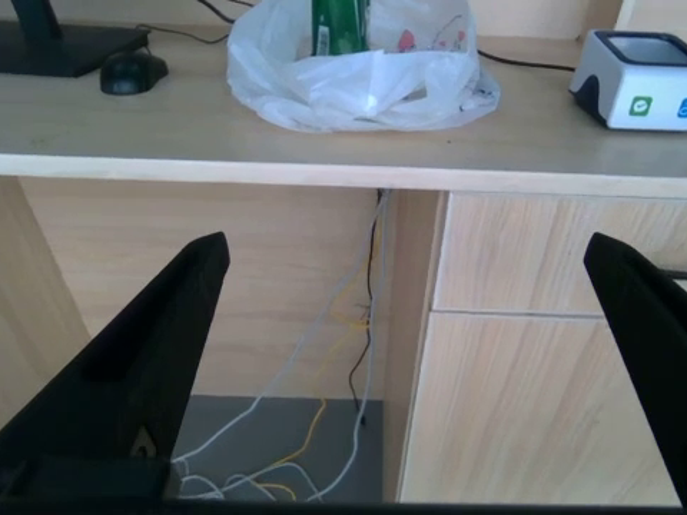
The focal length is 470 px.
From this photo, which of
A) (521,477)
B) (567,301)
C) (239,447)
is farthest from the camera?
(239,447)

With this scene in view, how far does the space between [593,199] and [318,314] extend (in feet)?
2.489

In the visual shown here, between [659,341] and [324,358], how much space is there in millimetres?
1061

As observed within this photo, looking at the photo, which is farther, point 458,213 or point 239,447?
point 239,447

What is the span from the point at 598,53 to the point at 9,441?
1.654ft

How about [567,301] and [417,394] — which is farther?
[417,394]

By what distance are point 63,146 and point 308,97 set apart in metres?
0.202

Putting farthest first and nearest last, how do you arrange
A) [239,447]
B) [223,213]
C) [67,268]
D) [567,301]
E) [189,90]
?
[239,447]
[67,268]
[223,213]
[189,90]
[567,301]

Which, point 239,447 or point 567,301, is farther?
point 239,447

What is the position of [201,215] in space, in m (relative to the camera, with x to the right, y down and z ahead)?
(-0.268, -0.079, 0.910)

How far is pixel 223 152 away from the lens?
365mm

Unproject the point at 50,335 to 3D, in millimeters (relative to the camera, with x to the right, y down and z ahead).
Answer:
(-606, 163, 1006)

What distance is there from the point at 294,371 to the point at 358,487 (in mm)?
309

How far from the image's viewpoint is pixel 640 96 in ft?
1.247

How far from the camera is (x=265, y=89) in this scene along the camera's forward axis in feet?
1.362

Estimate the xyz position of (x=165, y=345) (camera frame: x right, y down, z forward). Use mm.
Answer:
(-34, 17, 92)

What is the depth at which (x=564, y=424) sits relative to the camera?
0.519m

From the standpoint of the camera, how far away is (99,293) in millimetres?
1070

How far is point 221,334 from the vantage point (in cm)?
112.0

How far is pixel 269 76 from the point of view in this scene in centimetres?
40.4

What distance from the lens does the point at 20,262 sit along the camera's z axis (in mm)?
914

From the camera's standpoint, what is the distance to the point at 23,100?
46.1 centimetres

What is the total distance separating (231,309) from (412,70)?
84.2 centimetres
